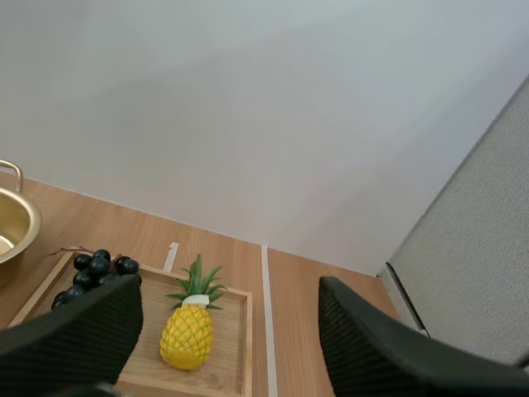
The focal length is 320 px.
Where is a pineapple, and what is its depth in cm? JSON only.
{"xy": [186, 335], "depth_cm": 34.0}
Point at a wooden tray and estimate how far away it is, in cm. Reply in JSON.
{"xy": [225, 376], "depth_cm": 37.5}
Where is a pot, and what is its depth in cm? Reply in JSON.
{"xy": [19, 212], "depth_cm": 39.1}
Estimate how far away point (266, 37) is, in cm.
44.5
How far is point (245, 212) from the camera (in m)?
0.591
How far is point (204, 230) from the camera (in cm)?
60.2
